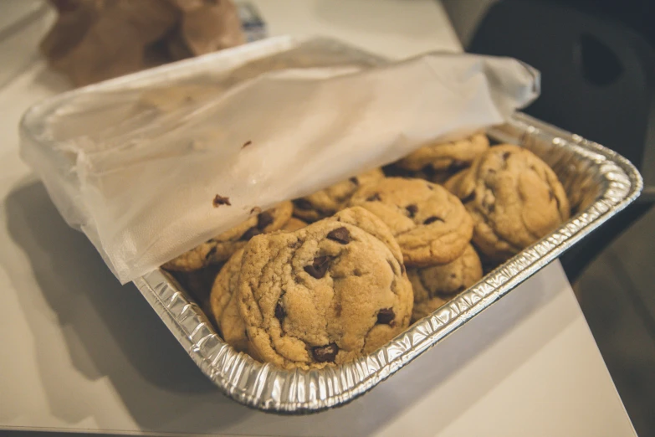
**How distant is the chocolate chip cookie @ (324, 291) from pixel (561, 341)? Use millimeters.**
149

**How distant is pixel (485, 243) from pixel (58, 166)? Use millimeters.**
257

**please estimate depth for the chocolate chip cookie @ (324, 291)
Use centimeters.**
26

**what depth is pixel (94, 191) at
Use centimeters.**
32

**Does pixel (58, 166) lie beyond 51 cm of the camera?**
No.

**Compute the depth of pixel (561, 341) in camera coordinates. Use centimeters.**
32

